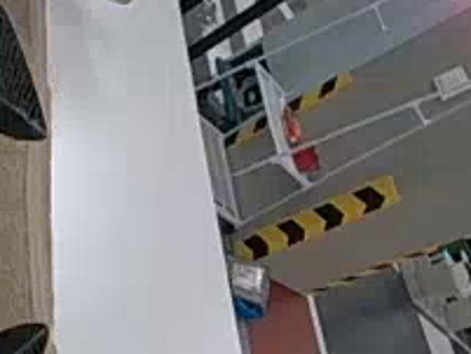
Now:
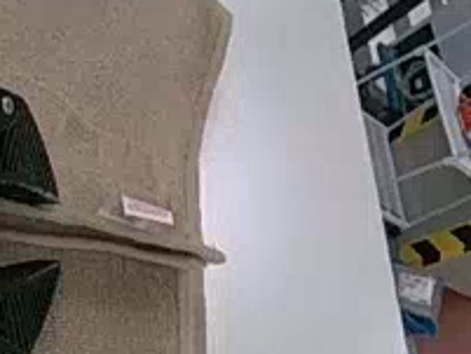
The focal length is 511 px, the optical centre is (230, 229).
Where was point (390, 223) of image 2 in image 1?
[225, 221]
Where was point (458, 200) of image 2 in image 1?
[282, 199]
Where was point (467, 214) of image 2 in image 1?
[290, 211]
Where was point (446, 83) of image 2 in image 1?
[274, 95]
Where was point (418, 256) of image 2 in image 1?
[249, 251]
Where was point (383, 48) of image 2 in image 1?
[220, 62]
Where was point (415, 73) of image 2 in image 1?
[249, 87]
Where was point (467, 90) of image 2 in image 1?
[292, 104]
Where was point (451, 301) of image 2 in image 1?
[278, 293]
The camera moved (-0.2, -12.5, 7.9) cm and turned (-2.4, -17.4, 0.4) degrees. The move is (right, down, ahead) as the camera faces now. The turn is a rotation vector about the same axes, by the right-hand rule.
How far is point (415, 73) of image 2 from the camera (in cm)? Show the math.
In image 1: (249, 87)
Lens distortion: small
Corrected for the turn = (249, 87) rotated by (2.4, 17.4, -0.4) degrees = (411, 53)
Disparity in y = 53 - 73 = -20 px
Pixels from centre = 53 - 229 = -176 px
Depth = (focal length * move down - pixels from centre * move ahead) / disparity = (511 * (-12.5) - (-176) * 7.9) / (-20) = (-6387.5 - (-1390.4)) / (-20) = -4997.1 / (-20) = 249.9 cm
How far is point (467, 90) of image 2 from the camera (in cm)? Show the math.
In image 1: (292, 104)
Lens distortion: small
Corrected for the turn = (292, 104) rotated by (2.4, 17.4, -0.4) degrees = (462, 67)
Disparity in y = 67 - 90 = -23 px
Pixels from centre = 67 - 229 = -162 px
Depth = (focal length * move down - pixels from centre * move ahead) / disparity = (511 * (-12.5) - (-162) * 7.9) / (-23) = (-6387.5 - (-1279.8)) / (-23) = -5107.7 / (-23) = 222.1 cm
